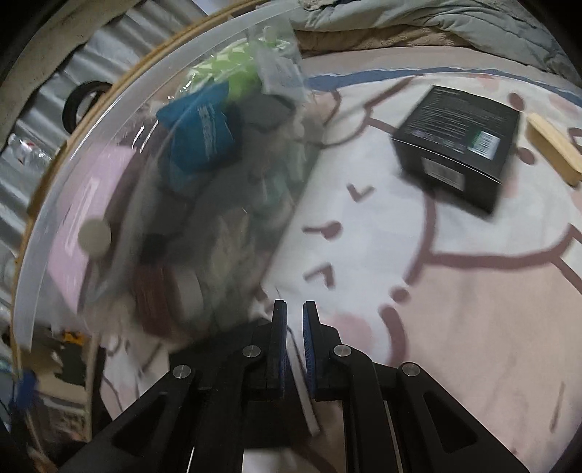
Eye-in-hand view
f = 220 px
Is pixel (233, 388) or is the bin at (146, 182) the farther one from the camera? bin at (146, 182)
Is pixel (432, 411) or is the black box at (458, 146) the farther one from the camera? black box at (458, 146)
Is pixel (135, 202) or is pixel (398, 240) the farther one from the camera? pixel (398, 240)
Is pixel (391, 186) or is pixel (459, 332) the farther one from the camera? pixel (391, 186)
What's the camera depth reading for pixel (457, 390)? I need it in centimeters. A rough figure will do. 9
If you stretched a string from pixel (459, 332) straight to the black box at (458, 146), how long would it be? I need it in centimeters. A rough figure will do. 12
